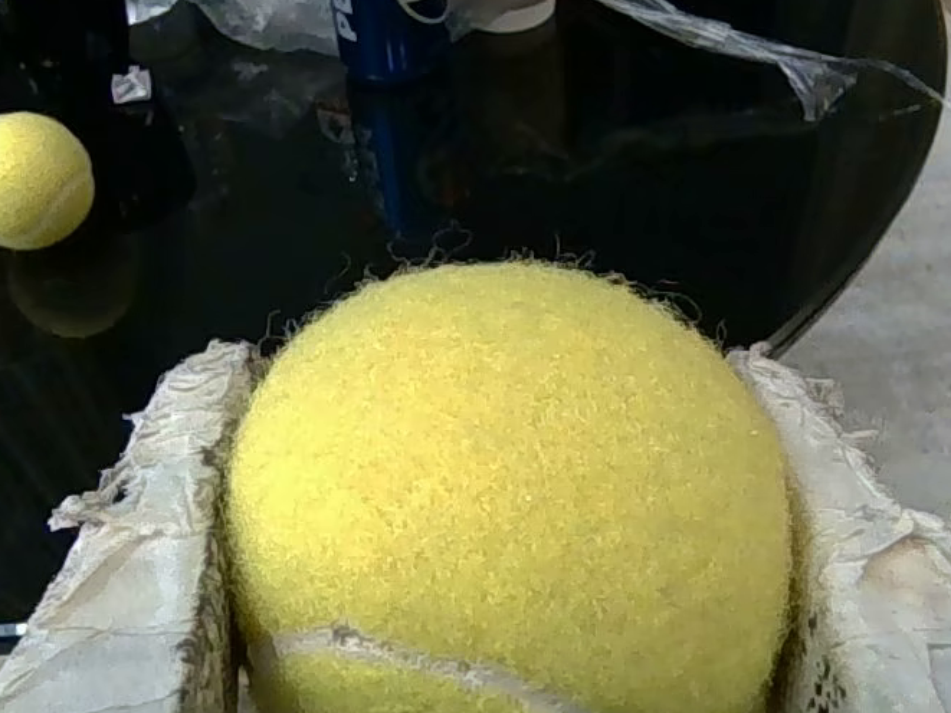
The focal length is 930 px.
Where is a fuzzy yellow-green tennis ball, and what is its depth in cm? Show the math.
Location: (20, 158)
Endpoints: (23, 112), (23, 249)
Apparent size = 249 - 112 = 137 px
Actual size ≈ 6.5 cm
Distance = focal length * actual size / apparent size = 930 * 6.5 / 137 = 44.1 cm
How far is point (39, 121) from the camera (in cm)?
44.9
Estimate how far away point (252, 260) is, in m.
0.457
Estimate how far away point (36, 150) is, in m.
0.440
